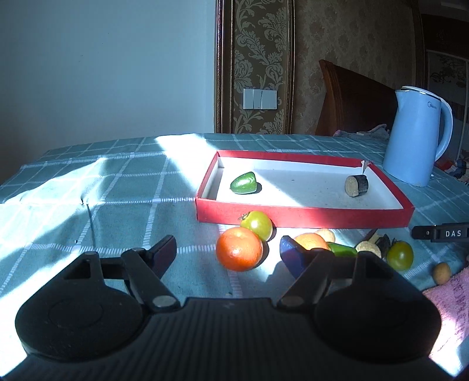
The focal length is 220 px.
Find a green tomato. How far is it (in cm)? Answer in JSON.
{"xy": [257, 224], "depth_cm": 22.2}
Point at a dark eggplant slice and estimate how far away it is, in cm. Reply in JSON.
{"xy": [356, 185], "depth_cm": 30.9}
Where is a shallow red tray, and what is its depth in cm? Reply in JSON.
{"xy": [304, 218], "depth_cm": 24.7}
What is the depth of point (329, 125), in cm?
107.1
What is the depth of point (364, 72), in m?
1.214
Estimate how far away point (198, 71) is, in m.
0.779
